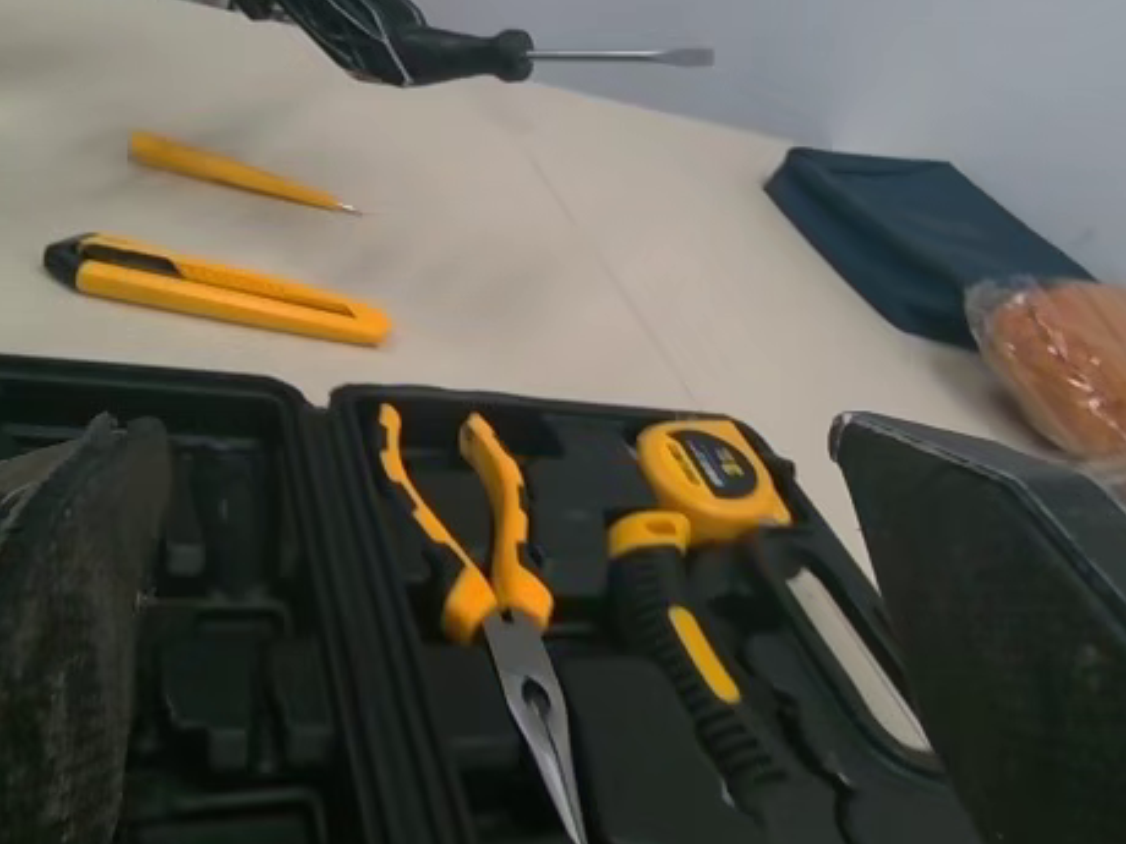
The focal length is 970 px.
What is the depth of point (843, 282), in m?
0.661
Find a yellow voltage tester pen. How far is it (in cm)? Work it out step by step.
Pixel: (94, 262)
Edges: (44, 253), (387, 322)
Apparent size = √((387 − 44)² + (322 − 253)²) = 350 px
True size ≈ 14.5 cm
Depth = focal length × true size / apparent size = 970 × 14.5 / 350 = 40.2 cm
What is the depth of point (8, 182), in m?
0.439
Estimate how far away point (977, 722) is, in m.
0.075
